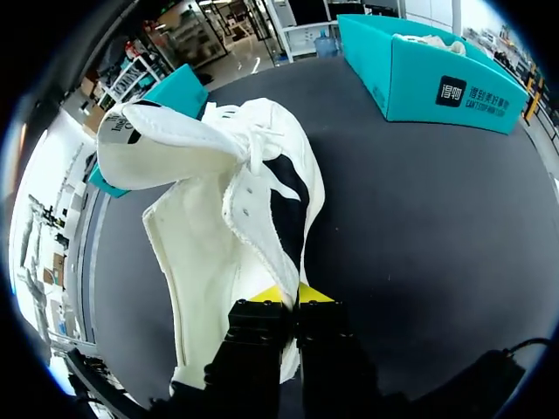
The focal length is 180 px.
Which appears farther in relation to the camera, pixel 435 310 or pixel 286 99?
pixel 286 99

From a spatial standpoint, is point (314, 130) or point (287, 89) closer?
point (314, 130)

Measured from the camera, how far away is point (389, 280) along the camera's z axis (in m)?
0.160

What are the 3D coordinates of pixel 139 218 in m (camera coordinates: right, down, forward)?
(-0.350, 0.008, 0.315)

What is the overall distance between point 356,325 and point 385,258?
7.5cm

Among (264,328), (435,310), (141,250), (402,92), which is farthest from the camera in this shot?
(141,250)

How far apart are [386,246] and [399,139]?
0.517 feet

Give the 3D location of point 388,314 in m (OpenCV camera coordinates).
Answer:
(0.098, 0.101, 0.148)

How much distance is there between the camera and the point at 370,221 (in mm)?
188

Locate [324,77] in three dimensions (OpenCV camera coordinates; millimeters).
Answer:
(72, -302, 315)

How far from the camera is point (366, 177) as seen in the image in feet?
0.680

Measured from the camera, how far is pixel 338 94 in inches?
10.98

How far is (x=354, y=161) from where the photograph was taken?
0.220m

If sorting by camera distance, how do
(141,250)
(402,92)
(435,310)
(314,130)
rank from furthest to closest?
(141,250) → (314,130) → (402,92) → (435,310)

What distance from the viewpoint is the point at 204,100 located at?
1.384 ft

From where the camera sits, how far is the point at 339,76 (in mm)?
305

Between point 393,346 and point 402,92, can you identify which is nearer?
point 393,346

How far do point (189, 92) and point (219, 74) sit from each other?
3.432m

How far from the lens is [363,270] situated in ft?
0.565

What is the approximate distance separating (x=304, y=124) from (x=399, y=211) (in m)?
0.194

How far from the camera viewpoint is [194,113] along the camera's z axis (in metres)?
0.382

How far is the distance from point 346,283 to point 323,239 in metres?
0.053

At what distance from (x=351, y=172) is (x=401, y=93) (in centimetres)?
14.2
